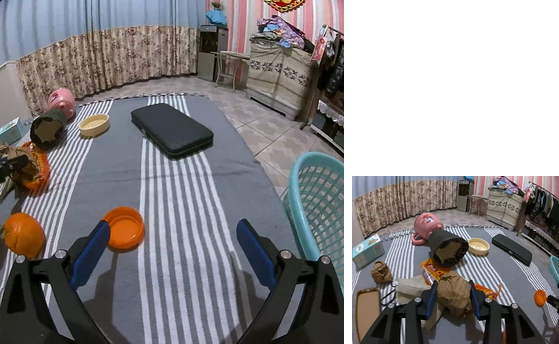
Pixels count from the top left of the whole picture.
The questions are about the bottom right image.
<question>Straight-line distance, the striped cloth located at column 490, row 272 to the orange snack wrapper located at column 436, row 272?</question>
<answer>About 11.5 centimetres, straight-line.</answer>
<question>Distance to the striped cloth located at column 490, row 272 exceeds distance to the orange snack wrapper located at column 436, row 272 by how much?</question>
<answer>It's 3.2 centimetres farther away.</answer>
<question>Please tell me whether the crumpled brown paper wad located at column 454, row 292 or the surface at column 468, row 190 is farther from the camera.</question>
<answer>The farther one is the surface at column 468, row 190.</answer>
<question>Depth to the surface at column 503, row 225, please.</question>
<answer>The depth is 179.2 centimetres.</answer>
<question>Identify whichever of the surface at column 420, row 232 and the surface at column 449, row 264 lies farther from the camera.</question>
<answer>The surface at column 420, row 232 is deeper.</answer>
